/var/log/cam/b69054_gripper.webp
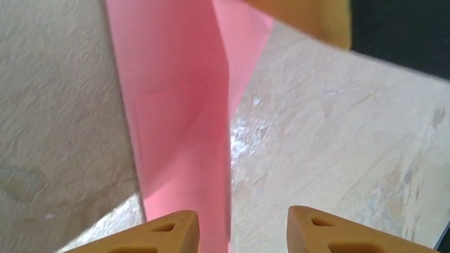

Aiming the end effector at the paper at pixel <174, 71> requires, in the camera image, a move up.
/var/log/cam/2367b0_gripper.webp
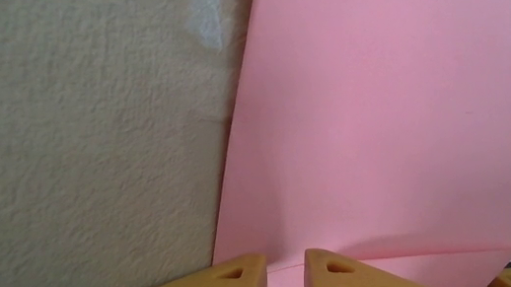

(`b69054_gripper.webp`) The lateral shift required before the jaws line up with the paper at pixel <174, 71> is 0.9 inches to the left.
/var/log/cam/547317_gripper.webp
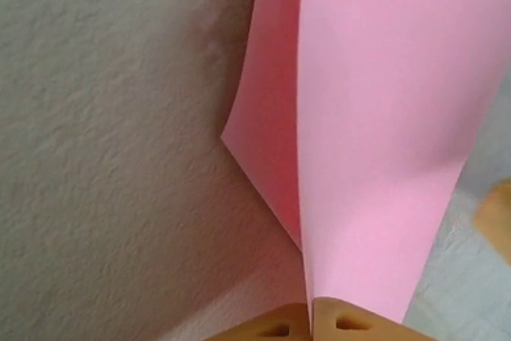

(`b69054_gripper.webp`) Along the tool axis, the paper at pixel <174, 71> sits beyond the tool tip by 1.3 inches.
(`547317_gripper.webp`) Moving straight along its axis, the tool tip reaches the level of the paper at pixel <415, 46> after 1.6 inches.
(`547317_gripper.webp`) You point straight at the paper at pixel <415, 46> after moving 0.9 inches to the right and 1.6 inches up.
